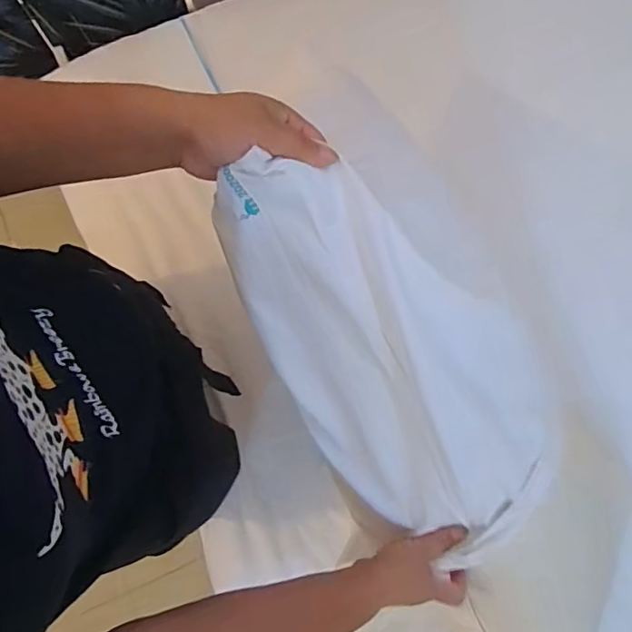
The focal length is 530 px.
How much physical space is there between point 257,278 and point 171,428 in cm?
15.4

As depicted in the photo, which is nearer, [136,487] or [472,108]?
[136,487]

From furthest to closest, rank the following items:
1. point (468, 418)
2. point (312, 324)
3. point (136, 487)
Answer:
point (468, 418) → point (312, 324) → point (136, 487)

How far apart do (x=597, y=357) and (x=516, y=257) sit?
0.224 m

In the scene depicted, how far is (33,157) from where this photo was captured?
0.374 meters

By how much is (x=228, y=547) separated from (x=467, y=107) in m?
0.817

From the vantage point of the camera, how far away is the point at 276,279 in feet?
1.434

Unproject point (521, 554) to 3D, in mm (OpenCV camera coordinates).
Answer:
(225, 260, 575)

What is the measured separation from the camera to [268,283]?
1.445ft

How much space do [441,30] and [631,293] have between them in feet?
1.822

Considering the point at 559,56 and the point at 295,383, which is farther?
the point at 559,56

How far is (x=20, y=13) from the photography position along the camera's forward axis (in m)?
1.222

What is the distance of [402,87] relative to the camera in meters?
0.919

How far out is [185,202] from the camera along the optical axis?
36.45 inches

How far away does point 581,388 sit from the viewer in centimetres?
90.1

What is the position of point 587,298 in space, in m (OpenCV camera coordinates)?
(0.484, -0.031, 0.936)

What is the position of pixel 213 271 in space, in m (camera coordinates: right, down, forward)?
(-0.160, -0.071, 0.827)

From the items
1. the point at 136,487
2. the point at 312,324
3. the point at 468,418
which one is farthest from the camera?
the point at 468,418

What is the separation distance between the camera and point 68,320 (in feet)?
1.247

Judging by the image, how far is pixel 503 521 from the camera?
1.790 ft

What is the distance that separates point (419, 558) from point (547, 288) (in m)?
0.614

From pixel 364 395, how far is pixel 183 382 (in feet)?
0.562

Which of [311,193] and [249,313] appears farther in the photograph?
[249,313]
